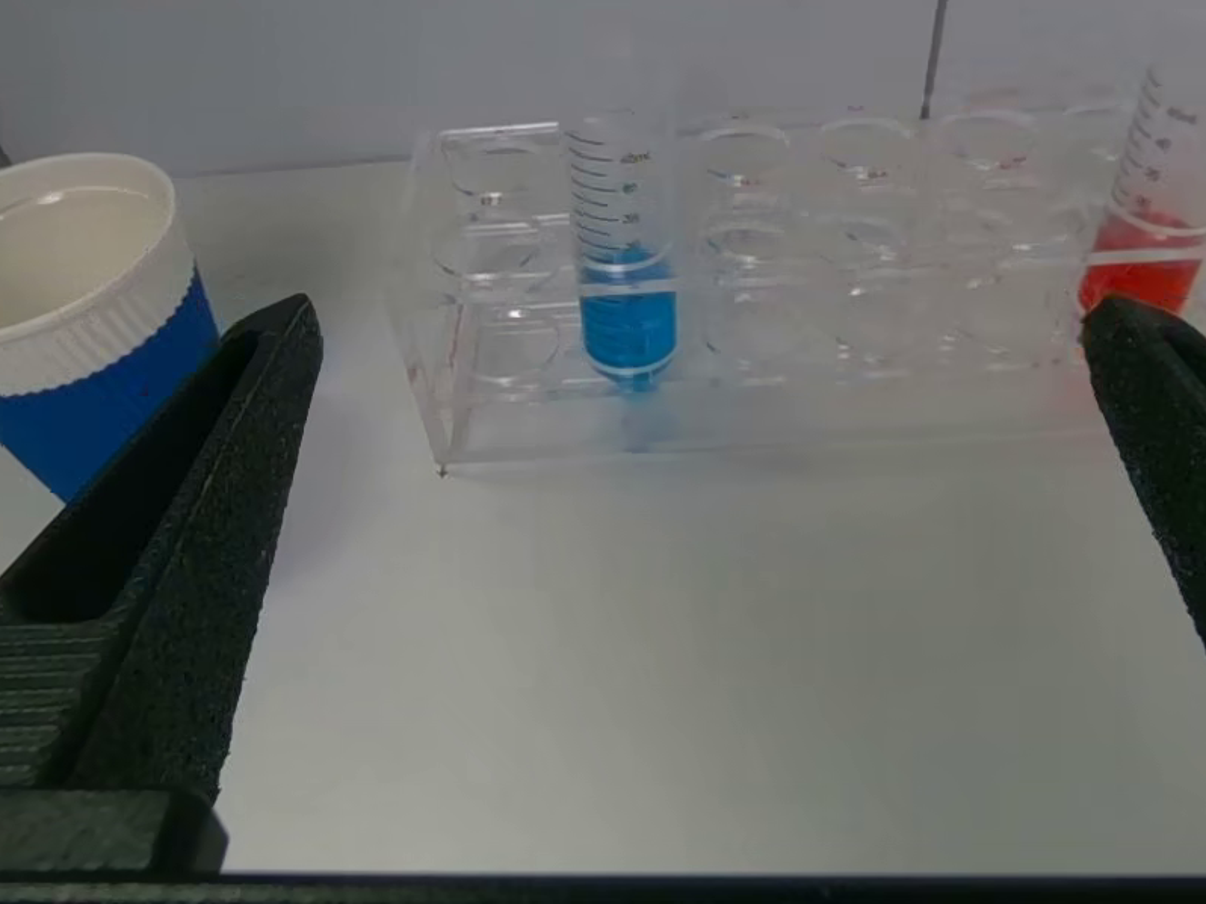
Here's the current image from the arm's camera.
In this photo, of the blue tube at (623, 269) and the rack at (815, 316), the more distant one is the rack.
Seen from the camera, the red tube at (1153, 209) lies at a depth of 26 centimeters.
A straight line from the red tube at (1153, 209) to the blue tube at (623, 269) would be 14 centimeters long.
